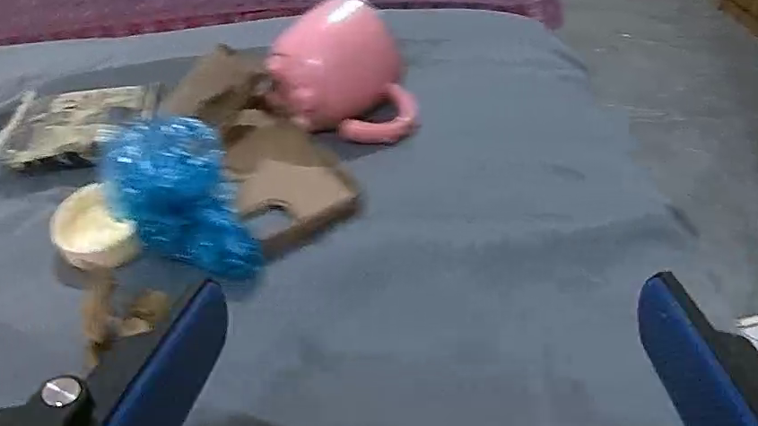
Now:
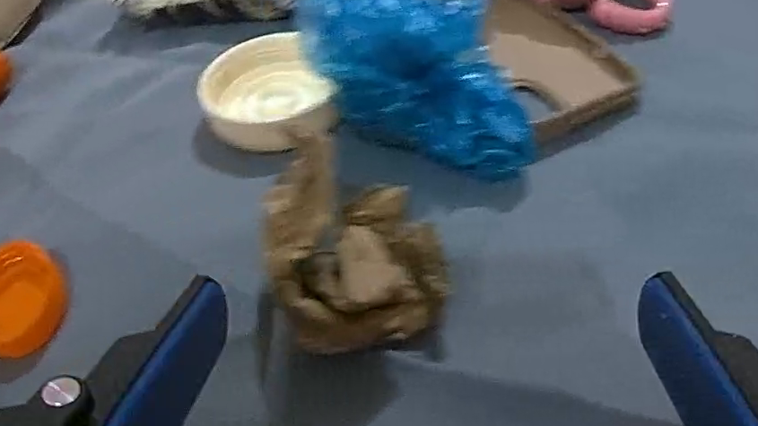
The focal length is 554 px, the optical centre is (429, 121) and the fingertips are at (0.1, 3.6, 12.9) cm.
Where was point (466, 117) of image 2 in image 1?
[208, 240]
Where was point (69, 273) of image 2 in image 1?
out of view
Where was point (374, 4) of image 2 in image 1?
[138, 169]
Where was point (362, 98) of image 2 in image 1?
[145, 231]
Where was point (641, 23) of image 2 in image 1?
[384, 134]
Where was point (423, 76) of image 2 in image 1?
[182, 213]
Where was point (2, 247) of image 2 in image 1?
out of view
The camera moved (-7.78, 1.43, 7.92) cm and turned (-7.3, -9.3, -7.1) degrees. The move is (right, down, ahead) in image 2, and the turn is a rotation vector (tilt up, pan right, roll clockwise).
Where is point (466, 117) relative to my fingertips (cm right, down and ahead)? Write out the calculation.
In image 1: (208, 240)
Lens distortion: too large to triangulate
Depth ≈ 17.8 cm
Right of the camera = (x - centre x) * depth / focal length = (466 - 429) * 17.8 / 554 = 1.2 cm
Down from the camera = (y - centre y) * depth / focal length = (117 - 121) * 17.8 / 554 = -0.1 cm
Offset = (right, down, depth) - fingertips = (1.2, -0.1, 17.8) - (0.1, 3.6, 12.9) = (1.1, -3.7, 4.9) cm
Would the fingertips close on that exact spot? no
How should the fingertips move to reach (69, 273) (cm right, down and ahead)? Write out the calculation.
In image 1: out of view, so can't triangulate
Depth ≈ 15.2 cm
Right of the camera ≈ -12.1 cm
Down from the camera ≈ 5.1 cm
Offset = (right, down, depth) - fingertips = (-12.1, 5.1, 15.2) - (0.1, 3.6, 12.9) = (-12.2, 1.5, 2.3) cm
Would the fingertips close on that exact spot? no
